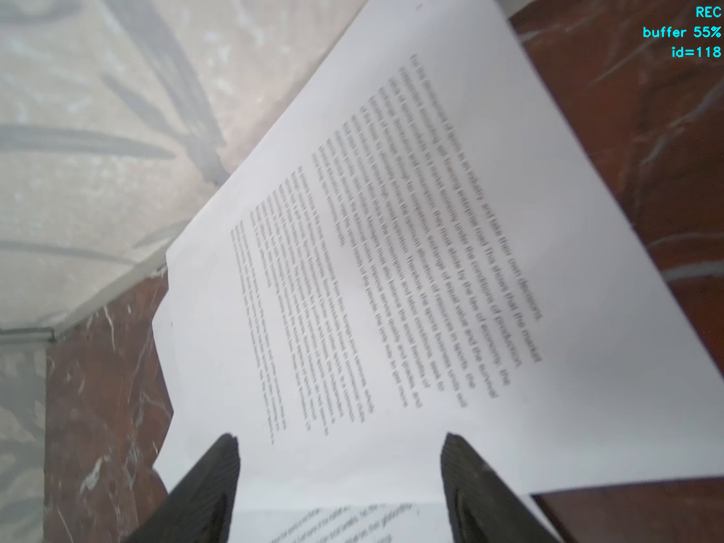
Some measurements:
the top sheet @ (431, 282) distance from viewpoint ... 14.5 centimetres
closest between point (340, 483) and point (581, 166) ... Point (581, 166)
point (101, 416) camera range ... 34.0 centimetres
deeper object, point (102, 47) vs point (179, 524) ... Point (102, 47)
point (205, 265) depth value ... 24.5 centimetres
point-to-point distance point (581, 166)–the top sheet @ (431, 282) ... 6.9 centimetres
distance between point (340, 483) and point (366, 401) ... 4.6 centimetres
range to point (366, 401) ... 15.7 centimetres
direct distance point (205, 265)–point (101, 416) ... 26.5 centimetres
